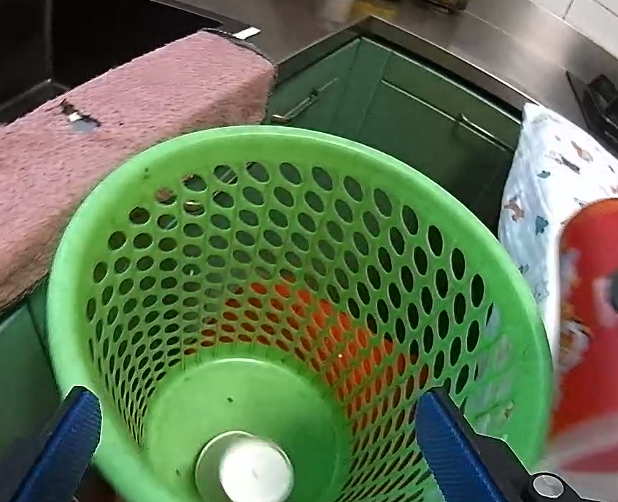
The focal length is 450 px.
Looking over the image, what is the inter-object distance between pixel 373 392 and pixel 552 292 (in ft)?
0.569

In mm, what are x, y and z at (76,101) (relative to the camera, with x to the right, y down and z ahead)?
(-174, -117, 297)

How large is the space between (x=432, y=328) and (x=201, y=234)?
0.183 m

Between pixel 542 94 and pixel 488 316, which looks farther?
pixel 542 94

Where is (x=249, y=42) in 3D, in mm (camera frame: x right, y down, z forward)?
(-61, -233, 462)

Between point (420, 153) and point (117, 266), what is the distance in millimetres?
688

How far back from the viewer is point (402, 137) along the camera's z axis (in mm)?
815

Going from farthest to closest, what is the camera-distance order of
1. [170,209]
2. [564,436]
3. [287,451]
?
[287,451], [170,209], [564,436]

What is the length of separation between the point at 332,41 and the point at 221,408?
0.483 meters

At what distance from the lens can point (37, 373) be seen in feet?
0.917

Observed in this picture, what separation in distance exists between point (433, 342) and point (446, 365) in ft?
0.070

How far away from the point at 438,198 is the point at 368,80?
54.7cm

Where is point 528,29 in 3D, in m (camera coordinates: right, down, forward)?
(0.602, -0.592, 1.001)

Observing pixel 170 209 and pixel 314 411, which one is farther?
pixel 314 411

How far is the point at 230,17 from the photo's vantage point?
19.95 inches

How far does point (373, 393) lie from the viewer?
0.375 metres

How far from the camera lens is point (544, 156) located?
479 millimetres

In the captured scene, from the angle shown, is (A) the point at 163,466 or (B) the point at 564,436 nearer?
(B) the point at 564,436

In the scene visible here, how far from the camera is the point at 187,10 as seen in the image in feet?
1.577

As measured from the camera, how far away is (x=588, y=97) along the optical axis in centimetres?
86.8

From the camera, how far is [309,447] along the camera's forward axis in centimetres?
39.1

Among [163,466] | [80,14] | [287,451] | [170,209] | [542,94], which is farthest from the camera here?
[542,94]

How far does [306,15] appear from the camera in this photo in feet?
1.931
